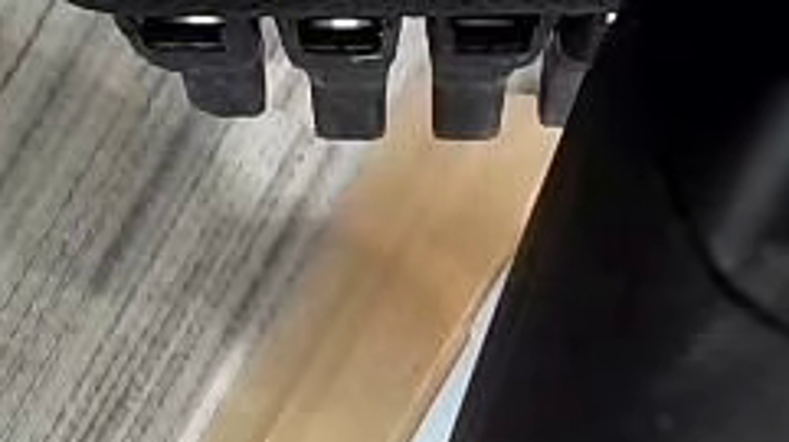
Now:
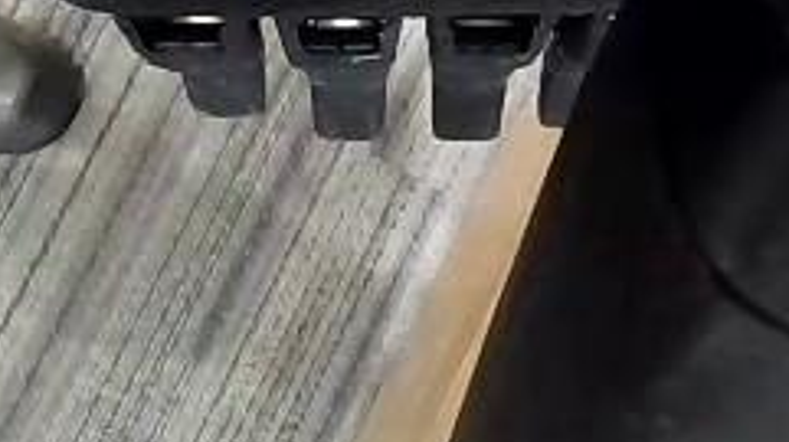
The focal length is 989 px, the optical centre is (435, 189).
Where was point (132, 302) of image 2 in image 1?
[34, 235]
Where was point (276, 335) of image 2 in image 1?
[172, 272]
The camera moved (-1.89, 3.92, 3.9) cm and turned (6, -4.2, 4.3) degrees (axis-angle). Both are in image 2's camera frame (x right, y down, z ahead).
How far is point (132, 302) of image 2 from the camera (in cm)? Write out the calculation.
Match in image 1: (34, 235)
Lens distortion: small
With the camera's turn undone = (34, 235) rotated by (-6, 4.2, -4.3) degrees = (120, 364)
Parallax in y = 364 - 302 = 62 px
Pixels from centre = 364 - 189 = 175 px
Depth = (focal length · move down - pixels from centre · move ahead) / parallax = (989 · 3.92 - 175 · 3.9) / 62 = (3876.88 - 682.5) / 62 = 3194.38 / 62 = 51.5 cm
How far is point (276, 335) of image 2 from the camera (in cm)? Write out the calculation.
Match in image 1: (172, 272)
Lens distortion: small
With the camera's turn undone = (172, 272) rotated by (-6, 4.2, -4.3) degrees = (256, 392)
Parallax in y = 392 - 335 = 57 px
Pixels from centre = 392 - 189 = 203 px
Depth = (focal length · move down - pixels from centre · move ahead) / parallax = (989 · 3.92 - 203 · 3.9) / 57 = (3876.88 - 791.7) / 57 = 3085.18 / 57 = 54.1 cm
